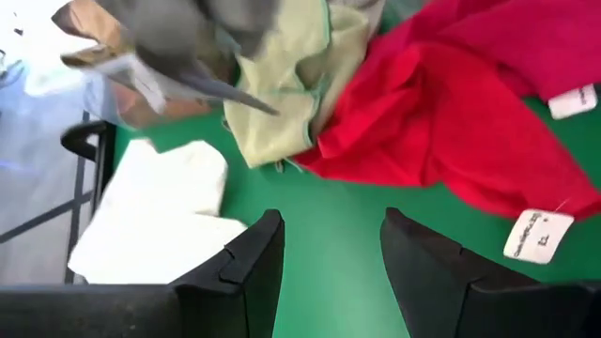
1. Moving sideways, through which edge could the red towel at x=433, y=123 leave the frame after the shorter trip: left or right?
right
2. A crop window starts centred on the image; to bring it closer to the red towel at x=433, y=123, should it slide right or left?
right
